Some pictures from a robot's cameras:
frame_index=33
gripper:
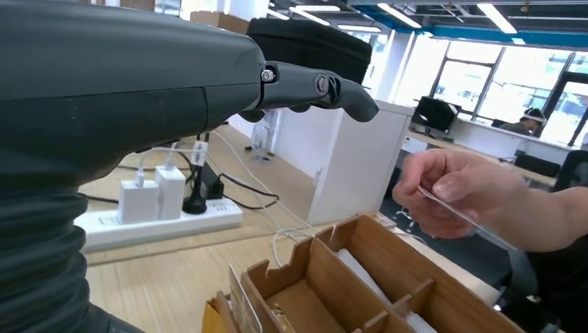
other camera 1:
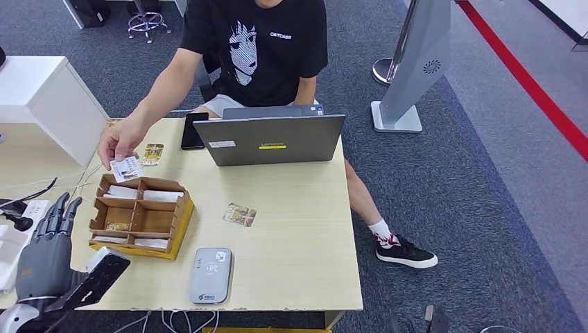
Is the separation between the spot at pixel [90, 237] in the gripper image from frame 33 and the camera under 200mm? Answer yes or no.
No
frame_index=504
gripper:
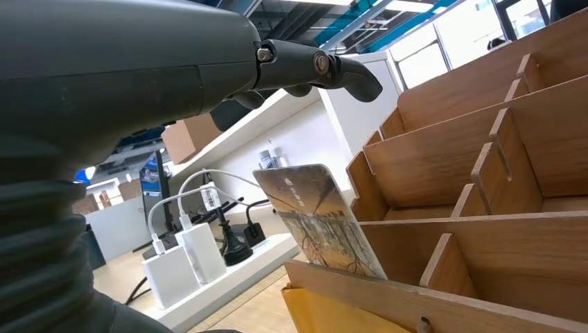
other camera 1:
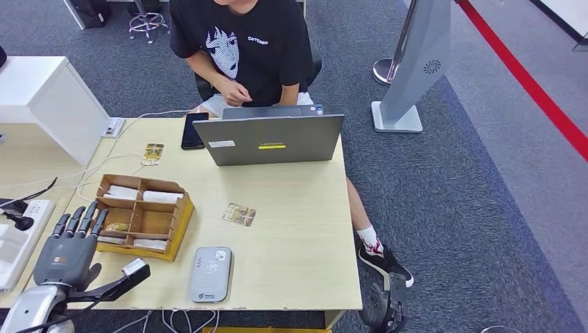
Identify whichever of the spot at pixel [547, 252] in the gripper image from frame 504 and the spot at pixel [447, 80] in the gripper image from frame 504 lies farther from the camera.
The spot at pixel [447, 80] in the gripper image from frame 504
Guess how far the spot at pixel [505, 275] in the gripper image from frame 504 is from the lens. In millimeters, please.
97mm
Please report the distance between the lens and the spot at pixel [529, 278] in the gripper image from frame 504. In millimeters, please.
93mm
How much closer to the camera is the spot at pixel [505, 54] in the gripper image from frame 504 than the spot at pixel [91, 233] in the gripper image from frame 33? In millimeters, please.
187mm
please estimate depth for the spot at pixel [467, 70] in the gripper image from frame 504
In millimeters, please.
193mm
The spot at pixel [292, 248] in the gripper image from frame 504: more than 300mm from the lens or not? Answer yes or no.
Yes
